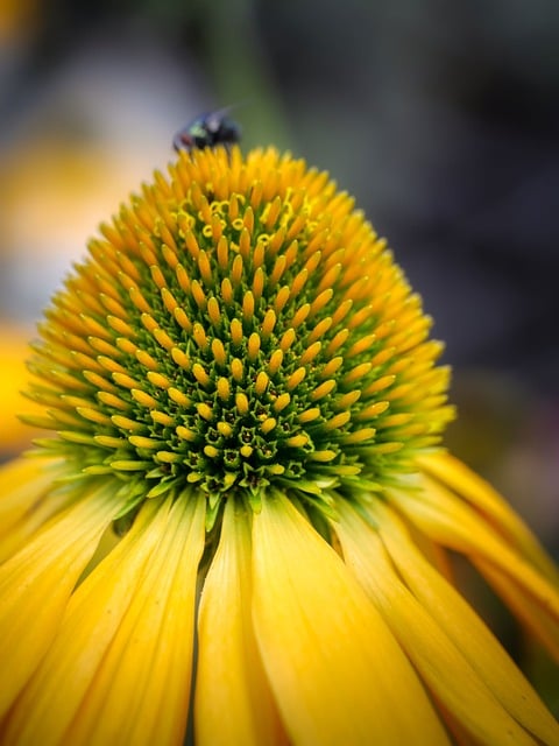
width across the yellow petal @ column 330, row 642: 1.0 cm
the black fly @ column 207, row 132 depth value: 12.7 cm
